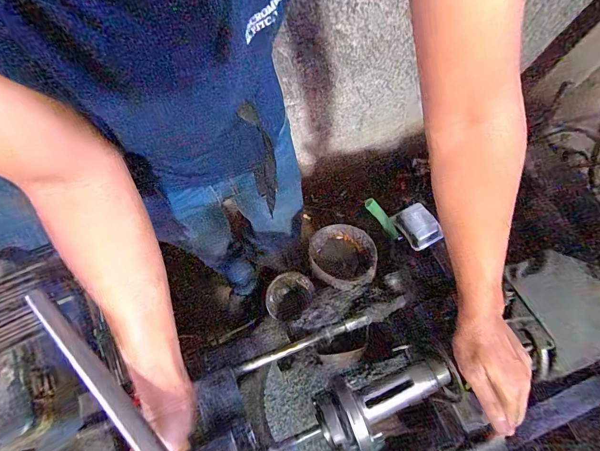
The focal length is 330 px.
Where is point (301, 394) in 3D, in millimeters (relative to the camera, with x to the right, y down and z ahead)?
(6, 498, 975)

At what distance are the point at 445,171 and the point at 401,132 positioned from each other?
1.061 m

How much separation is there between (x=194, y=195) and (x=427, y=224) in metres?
0.416

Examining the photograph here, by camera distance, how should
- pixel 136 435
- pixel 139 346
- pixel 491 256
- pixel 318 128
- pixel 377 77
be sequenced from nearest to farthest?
pixel 136 435
pixel 139 346
pixel 491 256
pixel 377 77
pixel 318 128

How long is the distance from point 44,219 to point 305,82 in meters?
0.790

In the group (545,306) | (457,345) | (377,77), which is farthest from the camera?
(377,77)

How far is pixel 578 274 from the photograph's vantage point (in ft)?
1.398

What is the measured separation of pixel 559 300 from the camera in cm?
44.3

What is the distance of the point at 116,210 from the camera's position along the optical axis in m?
0.308

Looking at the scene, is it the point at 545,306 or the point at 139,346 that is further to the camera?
the point at 545,306

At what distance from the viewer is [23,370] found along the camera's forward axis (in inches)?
30.82

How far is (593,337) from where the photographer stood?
0.420 meters

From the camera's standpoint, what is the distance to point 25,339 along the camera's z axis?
32.84 inches

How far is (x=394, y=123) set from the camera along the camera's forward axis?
4.125 feet

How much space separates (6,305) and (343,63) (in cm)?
112.2

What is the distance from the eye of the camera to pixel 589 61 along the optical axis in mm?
1086

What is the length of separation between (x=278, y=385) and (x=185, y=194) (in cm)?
71.7

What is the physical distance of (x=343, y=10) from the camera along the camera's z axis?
2.617 ft

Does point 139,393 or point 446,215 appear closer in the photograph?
point 139,393

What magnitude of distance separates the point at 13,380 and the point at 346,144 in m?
1.182

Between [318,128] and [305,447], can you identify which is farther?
[318,128]

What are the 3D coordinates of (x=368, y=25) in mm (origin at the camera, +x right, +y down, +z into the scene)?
(175, -512, 852)

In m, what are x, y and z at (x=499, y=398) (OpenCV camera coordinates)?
(0.216, 0.188, 0.359)
